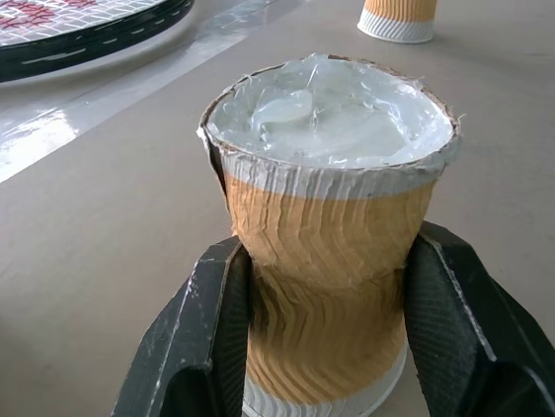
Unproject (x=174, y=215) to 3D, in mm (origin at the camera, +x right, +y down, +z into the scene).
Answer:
(-47, 3, 178)

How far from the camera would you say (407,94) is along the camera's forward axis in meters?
0.097

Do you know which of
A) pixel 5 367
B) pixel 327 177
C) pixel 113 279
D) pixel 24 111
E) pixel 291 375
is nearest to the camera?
pixel 327 177

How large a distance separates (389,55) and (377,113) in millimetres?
269

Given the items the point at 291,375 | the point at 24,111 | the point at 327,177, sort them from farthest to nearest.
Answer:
the point at 24,111, the point at 291,375, the point at 327,177

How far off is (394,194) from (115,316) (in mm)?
110

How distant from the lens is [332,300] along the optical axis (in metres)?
0.078

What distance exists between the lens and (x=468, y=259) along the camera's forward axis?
7.2cm

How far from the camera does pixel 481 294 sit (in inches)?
2.50

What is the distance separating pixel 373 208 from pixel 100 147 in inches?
7.56

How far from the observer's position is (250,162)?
7.0cm

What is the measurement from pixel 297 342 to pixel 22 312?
10.6 cm

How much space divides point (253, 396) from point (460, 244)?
0.069 metres

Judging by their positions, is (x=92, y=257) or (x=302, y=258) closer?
(x=302, y=258)

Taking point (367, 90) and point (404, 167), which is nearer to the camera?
point (404, 167)

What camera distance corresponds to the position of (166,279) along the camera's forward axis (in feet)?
0.490

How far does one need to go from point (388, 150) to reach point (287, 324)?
0.043 m

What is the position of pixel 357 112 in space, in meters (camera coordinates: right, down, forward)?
(0.020, -0.024, 0.096)

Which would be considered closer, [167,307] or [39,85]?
[167,307]

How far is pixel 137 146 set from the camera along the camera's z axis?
22.1cm

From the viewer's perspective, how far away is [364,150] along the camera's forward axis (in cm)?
8.1

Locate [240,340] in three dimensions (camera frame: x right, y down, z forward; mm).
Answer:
(-7, 26, 76)

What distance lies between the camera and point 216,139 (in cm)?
7.9
